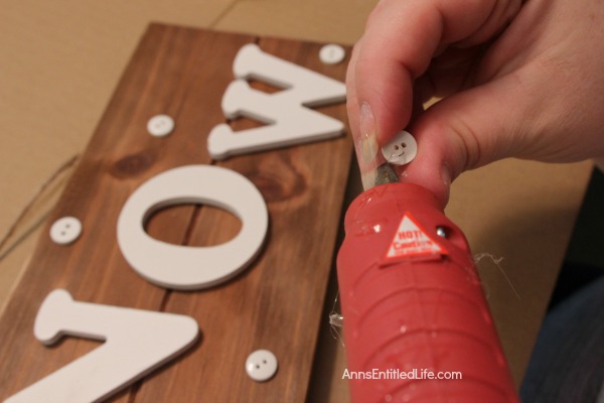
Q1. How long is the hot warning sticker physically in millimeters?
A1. Somewhere around 16 millimetres.

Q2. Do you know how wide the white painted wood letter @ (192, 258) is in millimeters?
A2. Around 54 millimetres, I'd say.

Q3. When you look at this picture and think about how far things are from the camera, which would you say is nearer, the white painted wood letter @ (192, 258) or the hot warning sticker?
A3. The hot warning sticker is closest.

